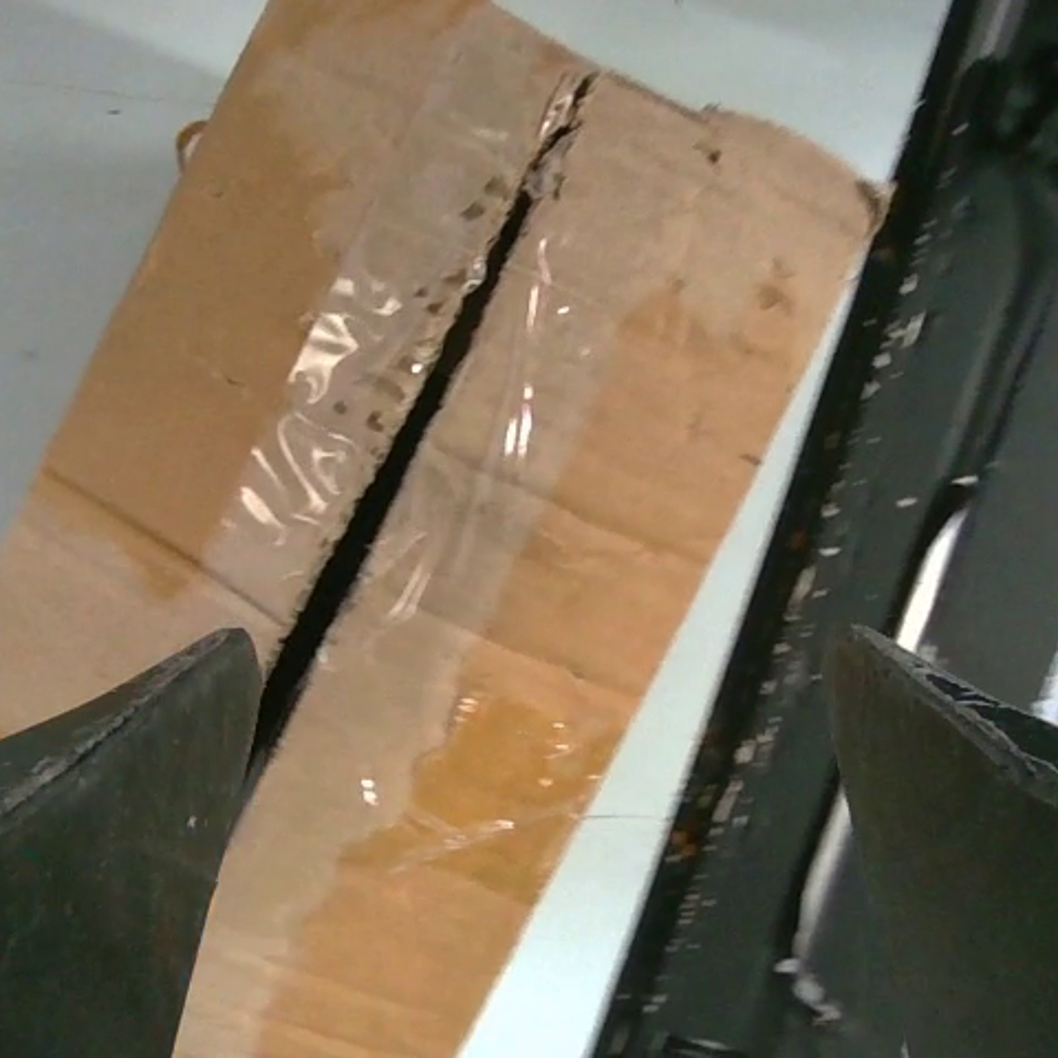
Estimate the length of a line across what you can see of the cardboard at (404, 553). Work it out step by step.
Actual size: about 13.4 cm
Edges: (81, 394), (652, 676)
Apparent size = sqrt((652 - 81)^2 + (676 - 394)^2) = 637 px
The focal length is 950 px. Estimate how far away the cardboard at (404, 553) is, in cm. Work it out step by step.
Distance from the camera = focal length * actual size / apparent size = 950 * 13.4 / 637 = 20.0 cm
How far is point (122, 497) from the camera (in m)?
0.194
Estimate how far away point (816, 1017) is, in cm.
42.9
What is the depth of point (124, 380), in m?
0.194
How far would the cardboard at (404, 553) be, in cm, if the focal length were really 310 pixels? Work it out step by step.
Distance from the camera = focal length * actual size / apparent size = 310 * 13.4 / 637 = 6.5 cm
